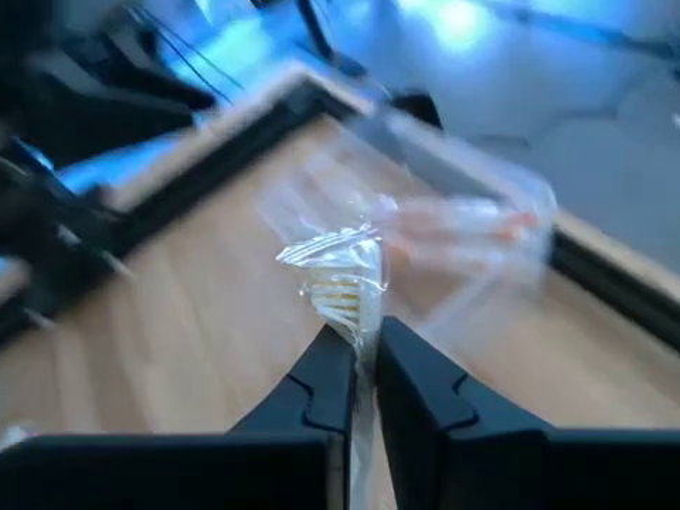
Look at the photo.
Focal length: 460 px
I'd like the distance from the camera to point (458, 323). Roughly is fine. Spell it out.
Two hundred eighty-two millimetres

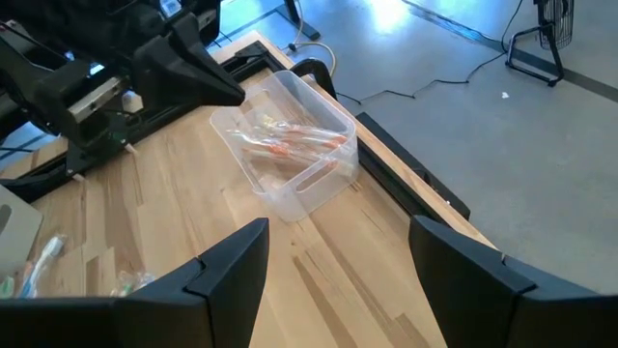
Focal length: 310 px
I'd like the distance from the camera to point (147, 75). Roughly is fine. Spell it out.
Two hundred thirty-three millimetres

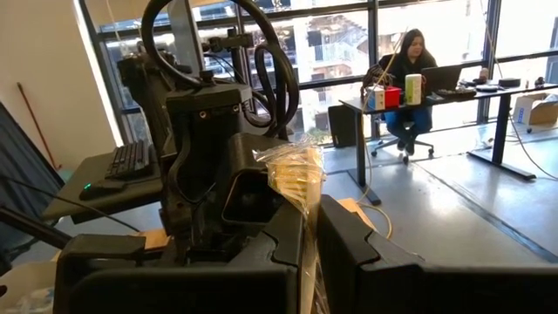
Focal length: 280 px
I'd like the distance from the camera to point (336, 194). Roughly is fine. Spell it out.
Two thousand six hundred ninety-five millimetres

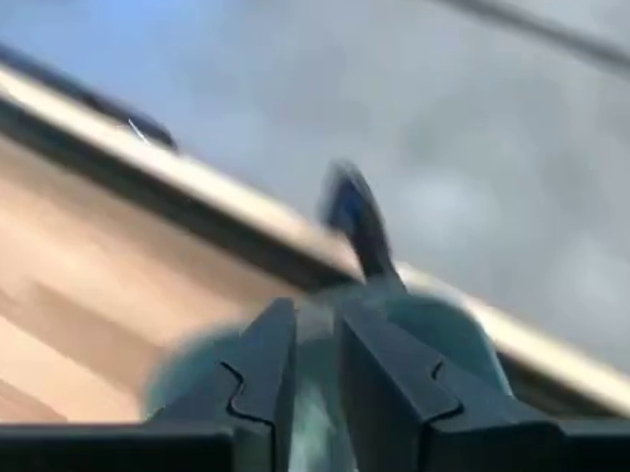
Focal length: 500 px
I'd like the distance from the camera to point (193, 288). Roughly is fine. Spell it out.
Two hundred eighty-nine millimetres

